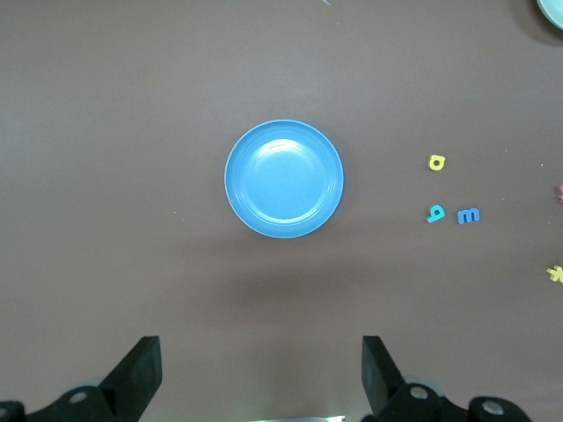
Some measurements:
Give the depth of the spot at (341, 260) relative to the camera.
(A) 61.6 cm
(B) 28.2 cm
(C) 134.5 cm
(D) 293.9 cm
(A)
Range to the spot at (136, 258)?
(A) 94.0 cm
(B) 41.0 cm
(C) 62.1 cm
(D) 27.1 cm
(C)
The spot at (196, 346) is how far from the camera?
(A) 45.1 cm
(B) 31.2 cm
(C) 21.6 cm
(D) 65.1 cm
(D)
